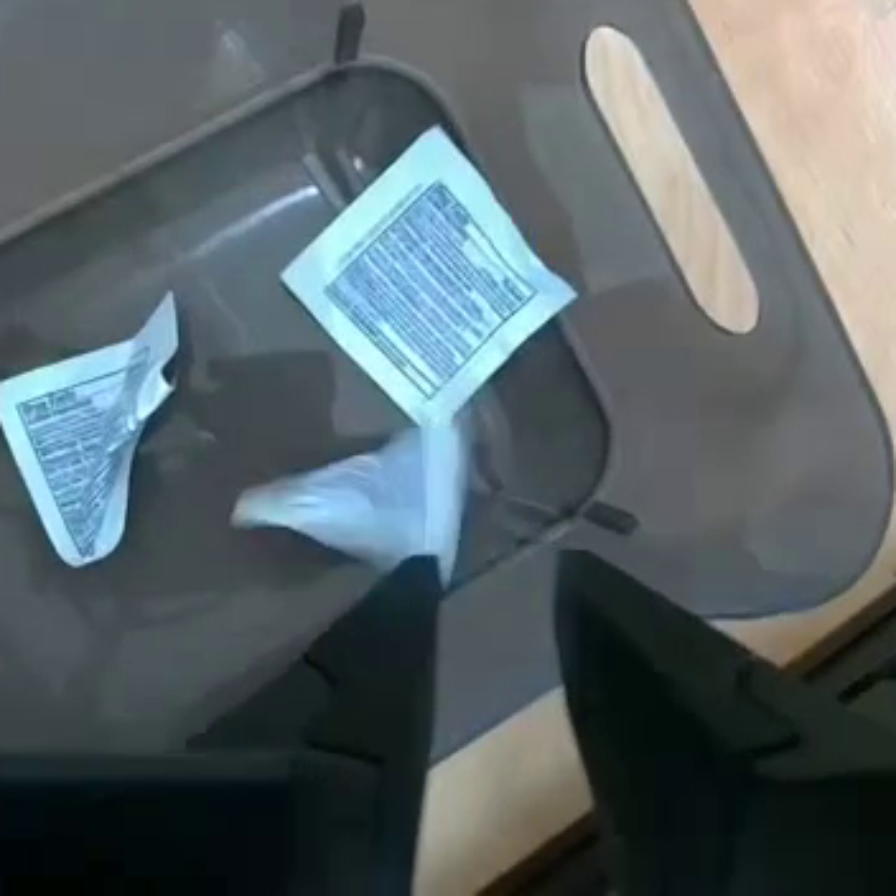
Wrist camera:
Prompt: Does going left move the gripper toward the small white packet at x=72, y=408? Reply YES or NO.
Response: YES.

Prompt: I'm trying to figure out the layout here. Is the white printed packet at x=423, y=283 on the left or the right of the small white packet at x=72, y=408 in the photo?
Response: Right.

Prompt: With a forward move of 4.1 centimetres, do the fingertips end up short of where they'd be level with the white printed packet at x=423, y=283? Reply YES or NO.
Response: YES.

